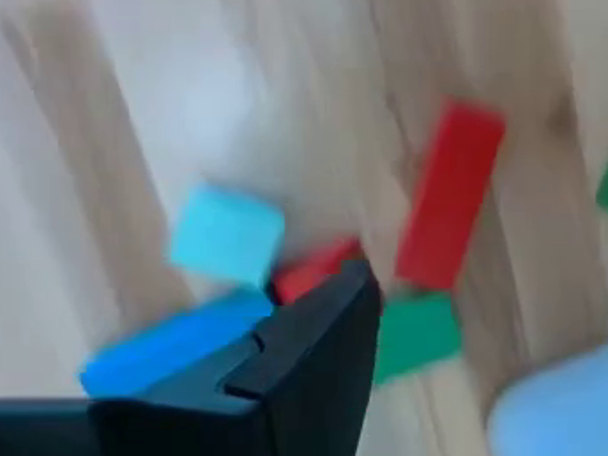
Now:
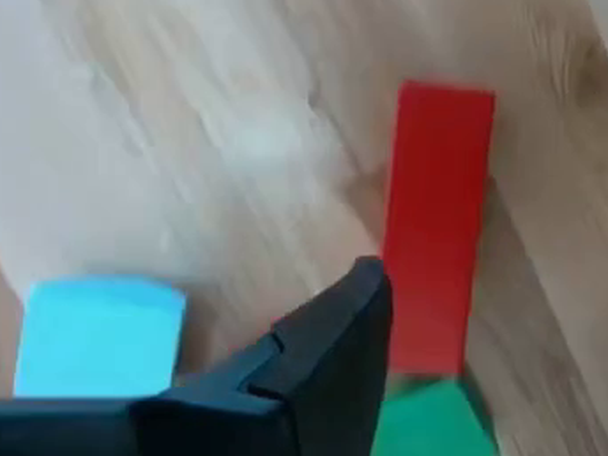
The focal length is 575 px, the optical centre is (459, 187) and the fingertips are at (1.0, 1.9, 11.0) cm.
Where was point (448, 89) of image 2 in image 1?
[476, 112]
